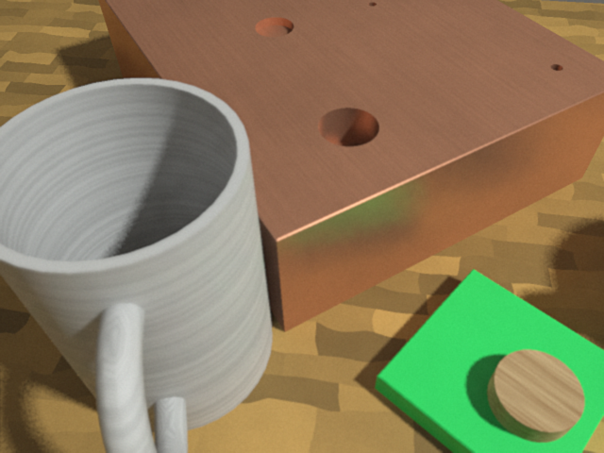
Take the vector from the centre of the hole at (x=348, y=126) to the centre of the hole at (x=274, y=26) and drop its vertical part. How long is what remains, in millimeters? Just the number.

80

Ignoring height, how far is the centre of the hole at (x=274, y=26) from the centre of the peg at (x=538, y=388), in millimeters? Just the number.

185

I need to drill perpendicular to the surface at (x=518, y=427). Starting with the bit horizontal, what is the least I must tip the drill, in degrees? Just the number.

1

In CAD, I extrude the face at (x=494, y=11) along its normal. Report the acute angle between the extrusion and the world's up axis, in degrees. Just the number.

0

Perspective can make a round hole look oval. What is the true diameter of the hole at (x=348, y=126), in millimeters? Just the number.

23

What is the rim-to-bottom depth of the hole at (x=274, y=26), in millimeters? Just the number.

4

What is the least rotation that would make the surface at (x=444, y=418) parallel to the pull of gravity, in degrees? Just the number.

90

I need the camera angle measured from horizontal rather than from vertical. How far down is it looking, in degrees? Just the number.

49

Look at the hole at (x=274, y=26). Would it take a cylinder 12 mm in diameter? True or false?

True.

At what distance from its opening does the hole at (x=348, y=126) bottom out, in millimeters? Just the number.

17

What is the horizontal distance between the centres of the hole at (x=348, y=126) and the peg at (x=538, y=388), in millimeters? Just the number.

105

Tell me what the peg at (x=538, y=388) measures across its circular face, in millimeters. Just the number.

28

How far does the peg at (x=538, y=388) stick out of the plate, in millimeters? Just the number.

9

